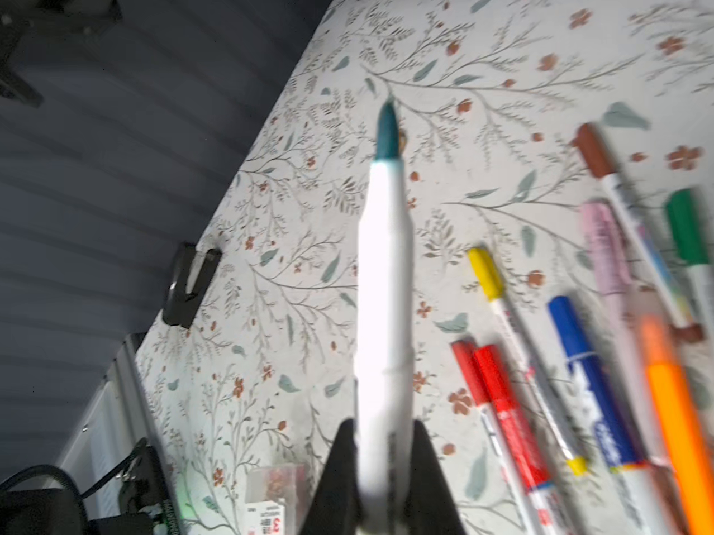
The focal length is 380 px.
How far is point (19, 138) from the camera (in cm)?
45.0
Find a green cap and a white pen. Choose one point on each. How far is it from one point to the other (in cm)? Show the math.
Green cap: pixel (681, 213), depth ≈ 20.9 cm
White pen: pixel (383, 325), depth ≈ 6.2 cm
Difference across the image ≈ 16.7 cm
Depth difference = 20.9 - 6.2 = 14.7 cm
Distance = √(difference across the image² + depth difference²) = √(16.7² + 14.7²) = 22.2 cm
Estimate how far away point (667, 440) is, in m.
0.181
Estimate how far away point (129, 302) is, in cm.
59.6
